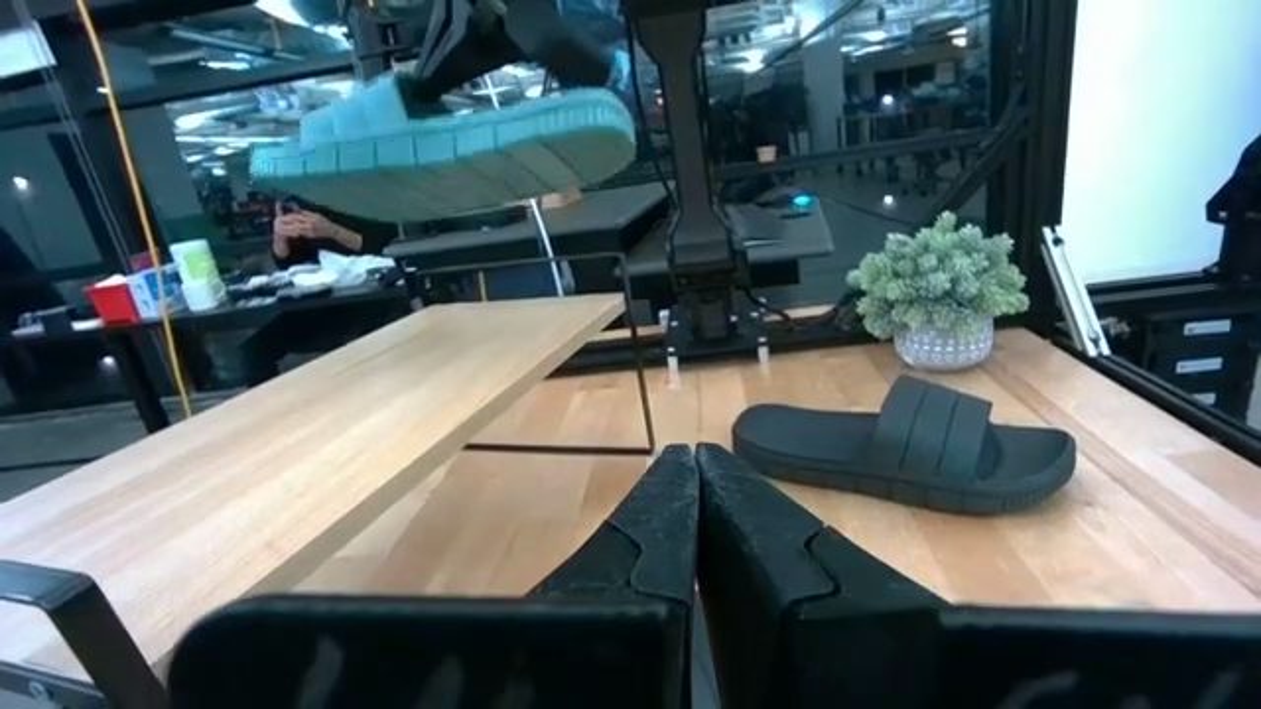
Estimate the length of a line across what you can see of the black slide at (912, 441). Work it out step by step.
Real span ~ 22.9 cm
Edge pixels: (748, 409), (1071, 472)
Apparent span = sqrt((1071 - 748)**2 + (472 - 409)**2) = 329 px
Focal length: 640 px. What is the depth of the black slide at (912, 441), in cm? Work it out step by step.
Depth = focal length * real span / apparent span = 640 * 22.9 / 329 = 44.5 cm
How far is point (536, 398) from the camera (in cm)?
73.6
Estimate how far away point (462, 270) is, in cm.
112.7
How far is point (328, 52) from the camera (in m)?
3.24
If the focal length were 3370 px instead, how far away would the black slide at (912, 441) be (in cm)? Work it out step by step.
Depth = focal length * real span / apparent span = 3370 * 22.9 / 329 = 234.6 cm
